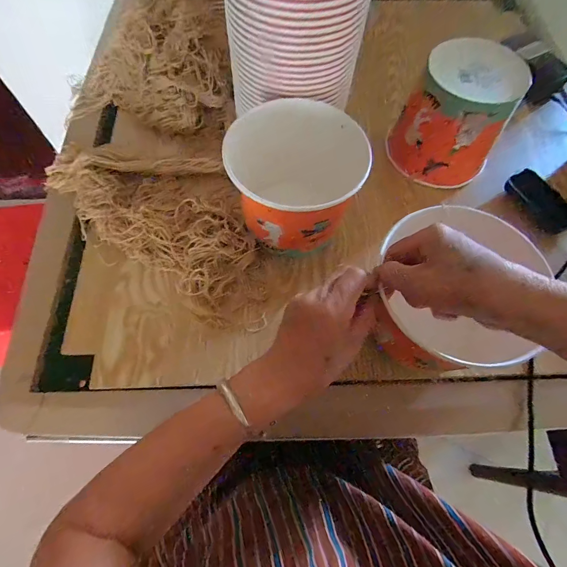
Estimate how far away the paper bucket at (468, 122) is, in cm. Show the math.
Edges: (498, 42), (415, 182)
True size ≈ 24.0 cm
Size in the image = √((498 − 415)² + (182 − 42)²) = 163 px
Focal length ≈ 330 px
Depth = focal length × true size / size in the image = 330 × 24.0 / 163 = 48.6 cm
